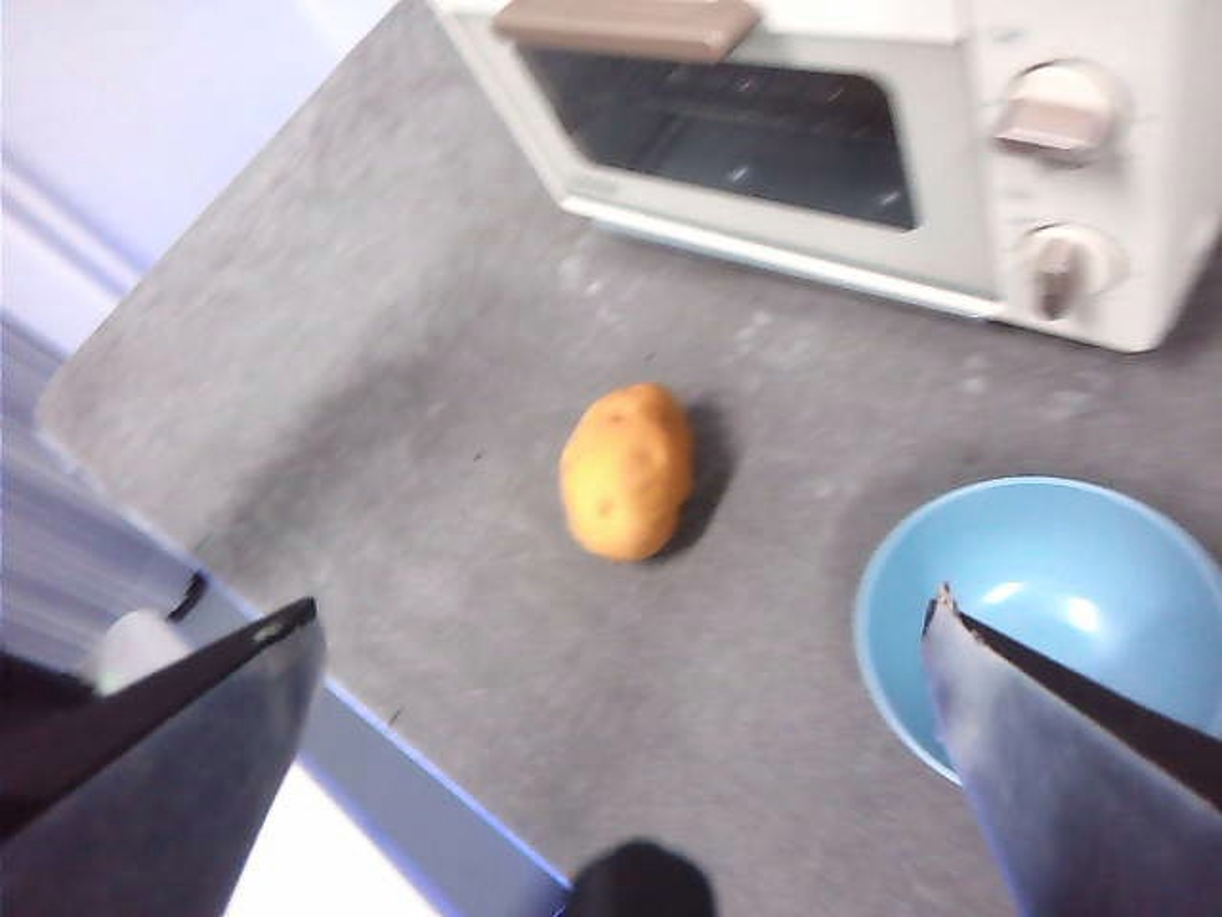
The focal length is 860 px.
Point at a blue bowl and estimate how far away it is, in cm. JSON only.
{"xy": [1066, 564], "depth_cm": 34.4}
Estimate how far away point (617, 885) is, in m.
0.12
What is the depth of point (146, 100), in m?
1.24
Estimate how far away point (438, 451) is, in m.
0.54
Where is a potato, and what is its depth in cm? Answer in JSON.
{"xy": [625, 459], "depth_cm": 40.8}
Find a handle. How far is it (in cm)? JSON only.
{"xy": [673, 29], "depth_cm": 32.9}
